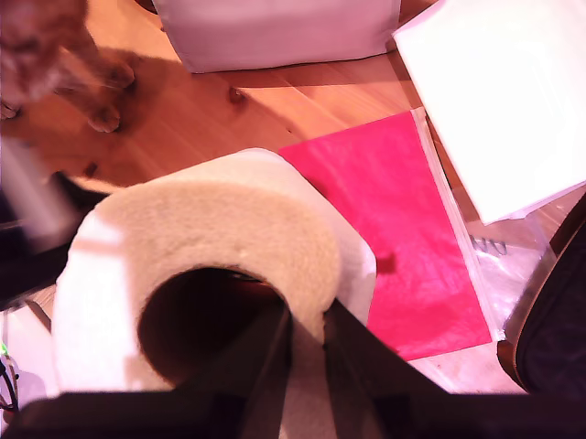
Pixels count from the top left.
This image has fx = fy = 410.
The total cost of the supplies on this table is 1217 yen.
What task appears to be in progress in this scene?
Grasping a paper roll
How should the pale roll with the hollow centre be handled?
Grip its wall gently to avoid crushing it
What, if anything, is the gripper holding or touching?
The edge of a pale roll
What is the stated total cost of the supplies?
1217 yen
distance camera the paper towel roll seen at column 211, row 229
(in cm)
10.9
